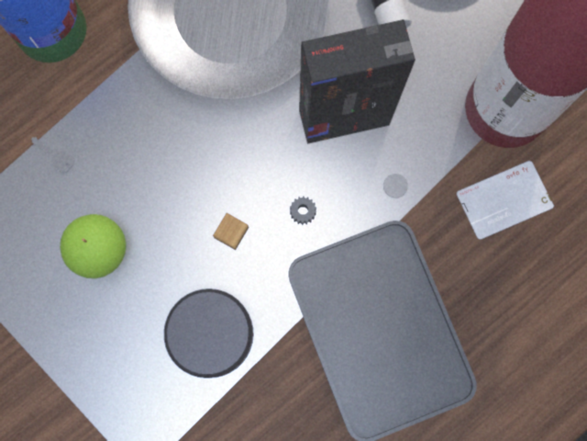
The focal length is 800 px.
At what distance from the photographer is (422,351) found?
78.9 cm

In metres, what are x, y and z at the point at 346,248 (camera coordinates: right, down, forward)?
(0.053, 0.028, 0.808)

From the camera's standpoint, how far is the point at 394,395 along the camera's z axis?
0.781 m

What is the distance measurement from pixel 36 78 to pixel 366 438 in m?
0.500

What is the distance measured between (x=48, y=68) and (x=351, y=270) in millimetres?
384

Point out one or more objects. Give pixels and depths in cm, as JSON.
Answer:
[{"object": "tray", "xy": [381, 331], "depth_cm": 79.2}, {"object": "box", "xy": [353, 80], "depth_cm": 67.5}]

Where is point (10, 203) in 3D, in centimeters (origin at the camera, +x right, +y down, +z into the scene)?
(-28.9, -1.7, 81.9)

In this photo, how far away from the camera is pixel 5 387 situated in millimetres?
784

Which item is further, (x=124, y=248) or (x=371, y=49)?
(x=124, y=248)

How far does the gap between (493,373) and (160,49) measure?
18.60 inches

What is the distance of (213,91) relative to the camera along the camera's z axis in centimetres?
82.2

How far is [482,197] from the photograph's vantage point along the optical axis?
821 millimetres

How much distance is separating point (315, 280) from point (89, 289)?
8.90 inches

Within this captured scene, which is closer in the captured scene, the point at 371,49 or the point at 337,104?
the point at 371,49

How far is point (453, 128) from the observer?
836 mm

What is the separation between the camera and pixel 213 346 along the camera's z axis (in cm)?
75.7

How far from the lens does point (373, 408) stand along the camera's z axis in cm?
77.8

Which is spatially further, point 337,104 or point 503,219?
point 503,219
